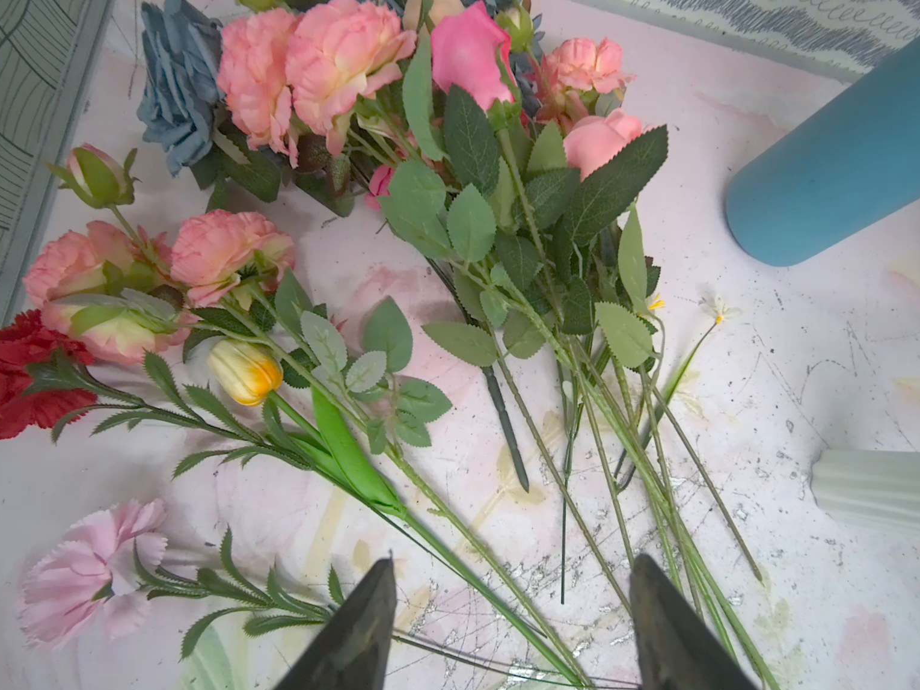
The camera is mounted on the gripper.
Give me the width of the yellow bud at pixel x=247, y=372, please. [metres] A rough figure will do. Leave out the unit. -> 0.04
